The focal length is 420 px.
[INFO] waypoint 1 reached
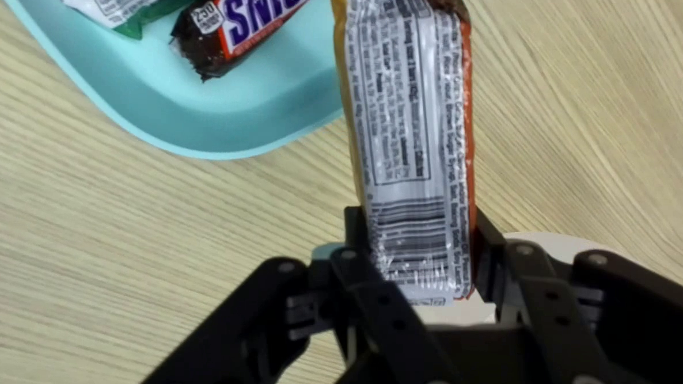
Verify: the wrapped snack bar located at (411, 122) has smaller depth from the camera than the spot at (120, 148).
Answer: yes
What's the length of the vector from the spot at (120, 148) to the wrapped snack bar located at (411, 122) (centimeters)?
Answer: 15
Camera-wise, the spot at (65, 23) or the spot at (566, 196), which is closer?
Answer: spot at (65, 23)
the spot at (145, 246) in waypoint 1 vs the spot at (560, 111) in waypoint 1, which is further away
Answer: spot at (560, 111) in waypoint 1
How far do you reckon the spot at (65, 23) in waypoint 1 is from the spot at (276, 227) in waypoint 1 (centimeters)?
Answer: 15
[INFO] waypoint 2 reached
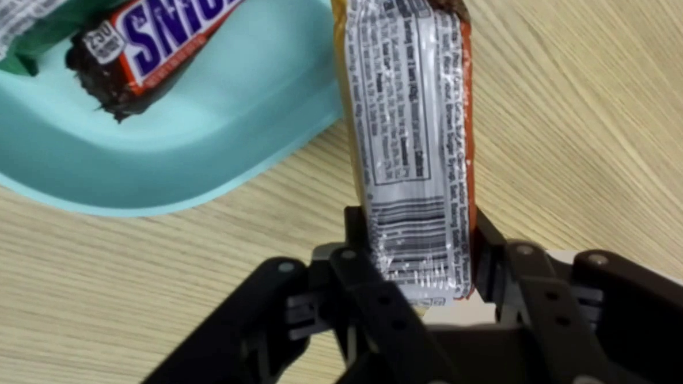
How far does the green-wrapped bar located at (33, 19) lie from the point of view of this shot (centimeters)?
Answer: 12
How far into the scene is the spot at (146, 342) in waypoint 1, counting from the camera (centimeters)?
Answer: 26
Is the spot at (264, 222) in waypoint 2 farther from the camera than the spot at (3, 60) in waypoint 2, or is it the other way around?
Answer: spot at (264, 222) in waypoint 2
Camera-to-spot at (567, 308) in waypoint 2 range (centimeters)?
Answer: 9
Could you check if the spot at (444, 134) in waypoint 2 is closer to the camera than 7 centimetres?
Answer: no
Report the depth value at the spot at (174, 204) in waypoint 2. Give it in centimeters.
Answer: 16
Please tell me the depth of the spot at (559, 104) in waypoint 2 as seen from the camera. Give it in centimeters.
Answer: 25
